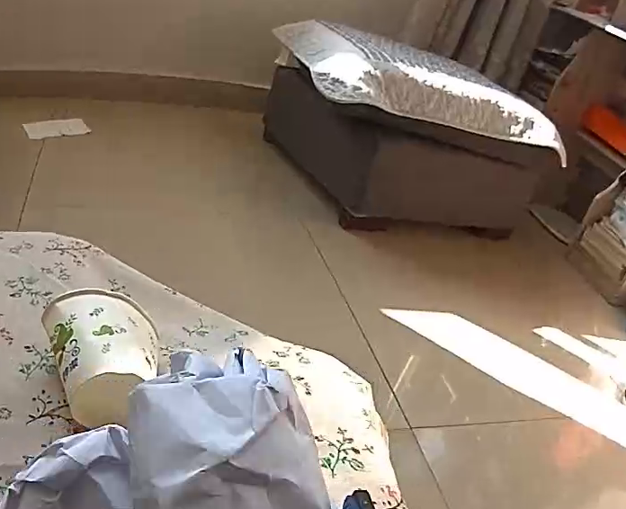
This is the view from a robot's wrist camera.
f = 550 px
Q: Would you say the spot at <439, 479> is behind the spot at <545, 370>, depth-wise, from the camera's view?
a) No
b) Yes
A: a
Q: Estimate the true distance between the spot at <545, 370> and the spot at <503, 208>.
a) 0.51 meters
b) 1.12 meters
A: a
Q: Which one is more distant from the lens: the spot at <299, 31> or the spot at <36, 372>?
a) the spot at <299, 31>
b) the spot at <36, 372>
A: a
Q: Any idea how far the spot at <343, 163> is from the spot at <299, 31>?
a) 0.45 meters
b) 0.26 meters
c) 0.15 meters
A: a
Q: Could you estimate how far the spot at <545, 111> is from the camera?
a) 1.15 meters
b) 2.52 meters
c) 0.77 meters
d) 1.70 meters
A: d
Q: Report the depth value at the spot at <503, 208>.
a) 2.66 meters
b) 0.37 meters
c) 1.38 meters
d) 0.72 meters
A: c
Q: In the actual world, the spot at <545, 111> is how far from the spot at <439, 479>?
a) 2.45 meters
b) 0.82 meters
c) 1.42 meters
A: c
